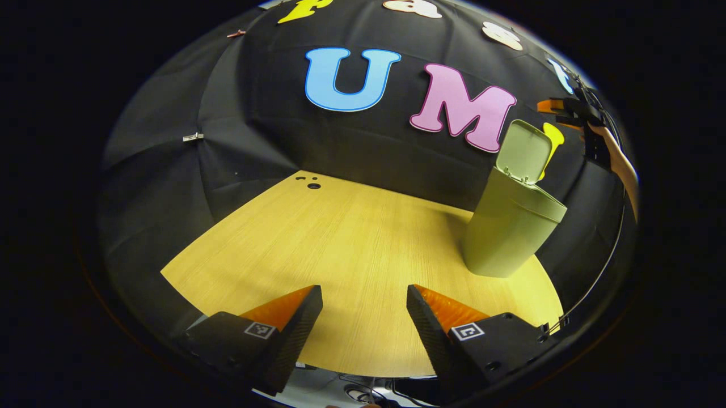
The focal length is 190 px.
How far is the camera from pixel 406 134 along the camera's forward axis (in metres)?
0.581

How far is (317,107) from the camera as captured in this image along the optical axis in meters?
0.555

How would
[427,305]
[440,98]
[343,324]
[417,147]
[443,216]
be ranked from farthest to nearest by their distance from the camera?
[443,216] → [417,147] → [440,98] → [343,324] → [427,305]

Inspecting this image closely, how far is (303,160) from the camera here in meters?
0.734

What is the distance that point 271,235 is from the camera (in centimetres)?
41.7

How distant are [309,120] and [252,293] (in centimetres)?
65.7

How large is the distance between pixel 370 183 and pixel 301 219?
1.213ft

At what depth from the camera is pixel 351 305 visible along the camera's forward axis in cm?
29.5

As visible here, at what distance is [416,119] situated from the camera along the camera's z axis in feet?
1.757

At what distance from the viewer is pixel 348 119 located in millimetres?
579

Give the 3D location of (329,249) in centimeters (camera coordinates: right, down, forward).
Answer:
(-8.3, 11.0, 42.3)

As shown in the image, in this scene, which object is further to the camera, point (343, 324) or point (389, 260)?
point (389, 260)

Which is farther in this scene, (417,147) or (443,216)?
(443,216)

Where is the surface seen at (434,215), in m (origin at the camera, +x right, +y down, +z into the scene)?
(0.284, 0.029, 0.691)

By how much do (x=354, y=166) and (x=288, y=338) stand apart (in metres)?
0.704

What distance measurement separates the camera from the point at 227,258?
12.18 inches

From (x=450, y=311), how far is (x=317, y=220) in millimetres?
467

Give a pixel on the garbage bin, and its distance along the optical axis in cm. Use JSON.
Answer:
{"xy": [507, 226], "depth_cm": 31.1}
